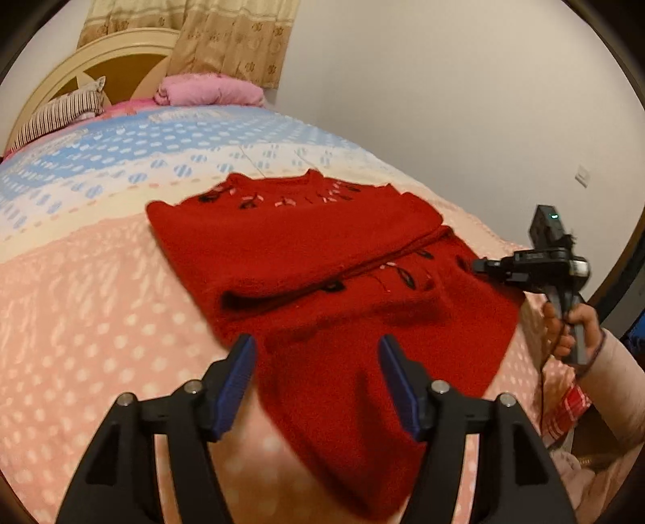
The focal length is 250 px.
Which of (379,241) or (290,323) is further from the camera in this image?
(379,241)

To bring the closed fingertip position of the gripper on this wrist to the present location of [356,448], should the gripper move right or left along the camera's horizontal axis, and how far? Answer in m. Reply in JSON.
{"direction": "right", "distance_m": 0.023}

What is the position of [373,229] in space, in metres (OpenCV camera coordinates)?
(0.067, -0.058, 0.285)

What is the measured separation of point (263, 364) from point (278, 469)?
0.215 ft

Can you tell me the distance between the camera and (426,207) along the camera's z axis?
1.215ft

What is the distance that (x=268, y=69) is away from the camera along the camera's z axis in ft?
4.360

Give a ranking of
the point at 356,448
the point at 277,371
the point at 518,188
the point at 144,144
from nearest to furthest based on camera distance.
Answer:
the point at 356,448 < the point at 277,371 < the point at 144,144 < the point at 518,188

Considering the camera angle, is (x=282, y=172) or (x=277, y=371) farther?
(x=282, y=172)

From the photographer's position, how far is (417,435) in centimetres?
6.4

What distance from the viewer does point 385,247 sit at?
253 mm

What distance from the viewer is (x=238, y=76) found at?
1.247 metres

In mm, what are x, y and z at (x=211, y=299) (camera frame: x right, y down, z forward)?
(-66, 13, 150)

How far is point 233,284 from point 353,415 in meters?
0.110

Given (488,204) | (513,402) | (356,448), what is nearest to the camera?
(513,402)

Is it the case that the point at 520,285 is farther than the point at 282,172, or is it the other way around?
the point at 282,172

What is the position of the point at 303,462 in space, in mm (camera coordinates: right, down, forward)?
(-7, 103, 114)

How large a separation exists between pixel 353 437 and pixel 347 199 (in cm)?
34.0

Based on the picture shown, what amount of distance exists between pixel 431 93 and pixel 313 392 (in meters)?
1.725

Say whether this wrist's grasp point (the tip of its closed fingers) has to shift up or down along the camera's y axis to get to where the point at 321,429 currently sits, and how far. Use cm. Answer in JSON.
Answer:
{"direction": "down", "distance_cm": 5.0}

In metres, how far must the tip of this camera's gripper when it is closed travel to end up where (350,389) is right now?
0.043

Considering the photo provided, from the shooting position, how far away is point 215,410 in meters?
0.070

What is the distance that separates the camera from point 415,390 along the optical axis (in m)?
0.079

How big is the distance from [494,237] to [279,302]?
2.032 feet

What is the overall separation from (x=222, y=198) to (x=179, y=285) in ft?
0.504

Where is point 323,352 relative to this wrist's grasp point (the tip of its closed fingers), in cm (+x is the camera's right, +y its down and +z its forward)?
(0.5, 1.4, 3.0)

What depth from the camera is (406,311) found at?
0.672 feet

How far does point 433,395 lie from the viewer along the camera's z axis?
7.3 cm
